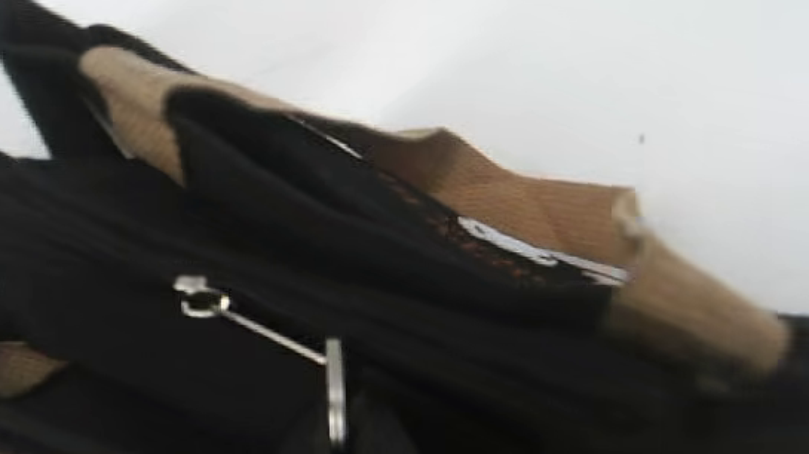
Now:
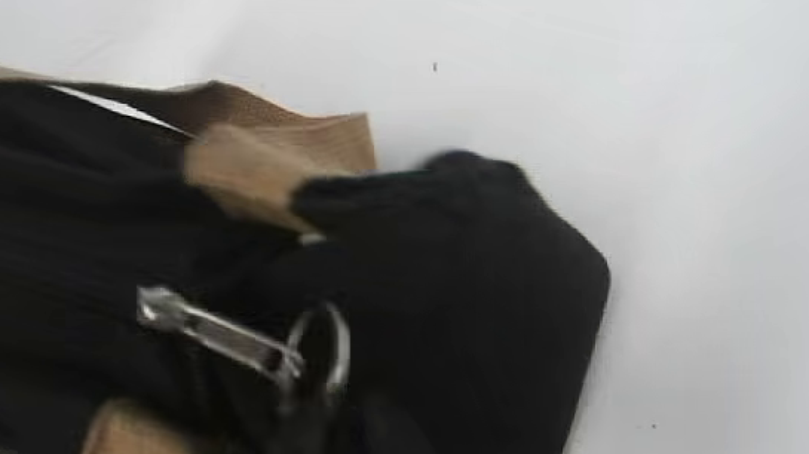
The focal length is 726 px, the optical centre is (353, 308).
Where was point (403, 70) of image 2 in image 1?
[605, 131]
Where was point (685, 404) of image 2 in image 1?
out of view
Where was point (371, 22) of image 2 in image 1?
[574, 76]
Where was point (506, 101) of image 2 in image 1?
[725, 182]
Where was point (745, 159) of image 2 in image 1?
out of view
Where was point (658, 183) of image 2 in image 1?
out of view
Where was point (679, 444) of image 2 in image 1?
out of view
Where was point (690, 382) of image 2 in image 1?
out of view
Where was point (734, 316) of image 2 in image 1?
out of view
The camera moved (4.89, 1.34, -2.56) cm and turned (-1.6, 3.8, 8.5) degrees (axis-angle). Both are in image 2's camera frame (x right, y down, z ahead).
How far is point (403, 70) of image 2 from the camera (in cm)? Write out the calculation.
Same point in image 1: (605, 131)
Lens distortion: small
With the camera's turn undone = (605, 131) rotated by (1.6, -3.8, -8.5) degrees = (524, 82)
Parallax in x = 524 - 403 = 121 px
Pixels from centre = 524 - 353 = 171 px
Depth = (focal length × move right - pixels from centre × move ahead) / parallax = (726 × 4.89 - 171 × (-2.56)) / 121 = (3550.14 - (-437.76)) / 121 = 3987.9 / 121 = 33.0 cm
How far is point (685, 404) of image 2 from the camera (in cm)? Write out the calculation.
Same point in image 1: out of view, so can't triangulate
Depth by eye ≈ 27.7 cm
